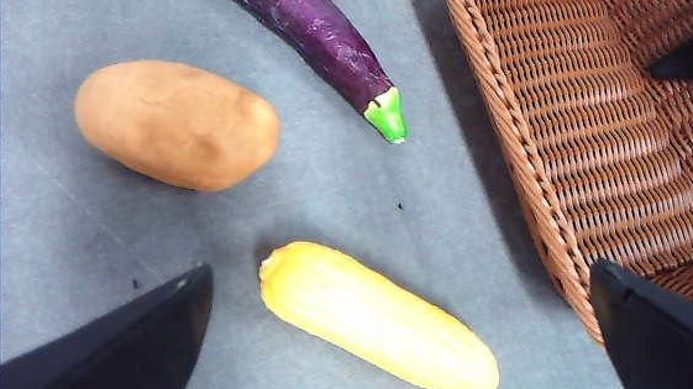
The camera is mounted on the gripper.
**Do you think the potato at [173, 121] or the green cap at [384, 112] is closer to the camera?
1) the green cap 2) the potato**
2

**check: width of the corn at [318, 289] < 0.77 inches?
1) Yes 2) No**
2

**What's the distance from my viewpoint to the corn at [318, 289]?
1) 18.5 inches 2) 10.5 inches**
2

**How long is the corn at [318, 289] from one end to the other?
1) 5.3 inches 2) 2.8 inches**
1

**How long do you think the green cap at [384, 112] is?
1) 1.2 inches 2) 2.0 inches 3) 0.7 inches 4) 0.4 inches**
1

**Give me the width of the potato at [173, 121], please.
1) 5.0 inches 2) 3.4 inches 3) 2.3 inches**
3

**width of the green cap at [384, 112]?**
0.8 inches

